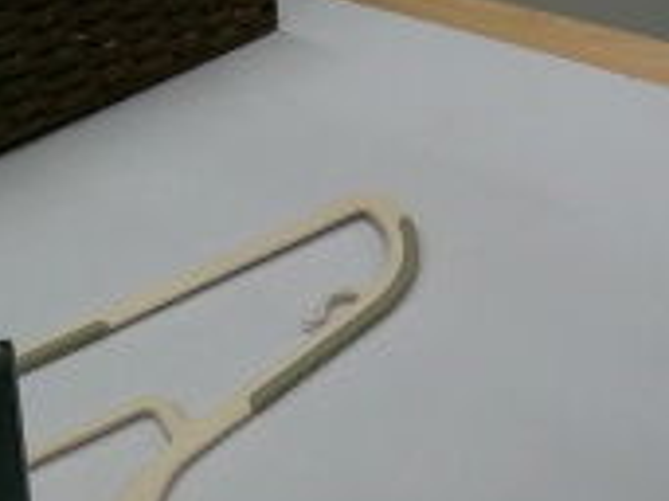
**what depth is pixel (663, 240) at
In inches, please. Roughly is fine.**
14 in

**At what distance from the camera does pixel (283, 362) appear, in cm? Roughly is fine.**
30 cm

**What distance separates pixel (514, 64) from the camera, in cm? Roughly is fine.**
49 cm

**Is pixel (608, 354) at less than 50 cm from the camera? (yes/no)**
yes

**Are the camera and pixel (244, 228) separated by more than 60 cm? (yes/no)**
no

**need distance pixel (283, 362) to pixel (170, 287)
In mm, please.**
70 mm

